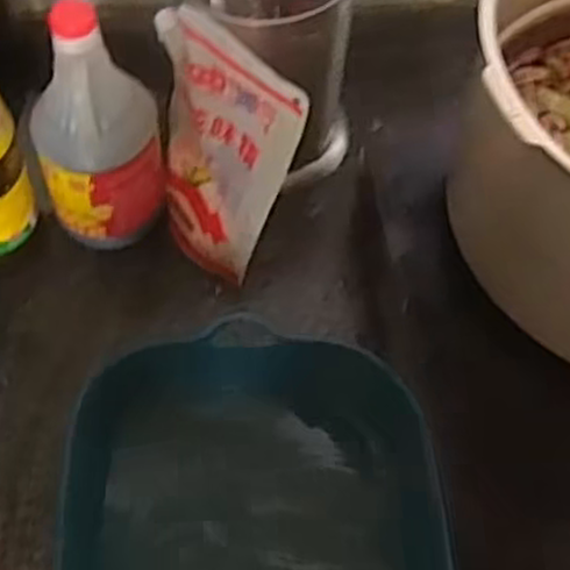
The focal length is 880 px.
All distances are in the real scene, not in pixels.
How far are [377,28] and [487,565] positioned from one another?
45.1 cm

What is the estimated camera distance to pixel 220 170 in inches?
24.36

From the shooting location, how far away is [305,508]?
563 mm

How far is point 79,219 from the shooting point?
63.1cm

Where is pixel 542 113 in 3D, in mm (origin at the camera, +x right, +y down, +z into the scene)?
(163, -112, 583)

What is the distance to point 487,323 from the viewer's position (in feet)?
1.96

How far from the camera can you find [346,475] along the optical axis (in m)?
0.58

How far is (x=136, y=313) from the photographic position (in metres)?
0.68

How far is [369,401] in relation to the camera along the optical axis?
590mm

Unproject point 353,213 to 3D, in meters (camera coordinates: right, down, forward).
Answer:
(0.053, -0.059, 0.724)

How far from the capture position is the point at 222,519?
0.55m

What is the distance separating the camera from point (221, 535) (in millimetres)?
542

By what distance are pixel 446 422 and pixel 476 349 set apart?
0.05 m

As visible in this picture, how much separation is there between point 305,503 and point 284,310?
0.15 m

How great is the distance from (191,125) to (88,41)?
0.391ft

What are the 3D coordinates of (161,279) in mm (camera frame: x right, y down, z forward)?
(-99, -5, 692)

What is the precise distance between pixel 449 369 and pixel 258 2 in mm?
287

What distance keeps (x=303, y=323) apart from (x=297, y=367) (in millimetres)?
80
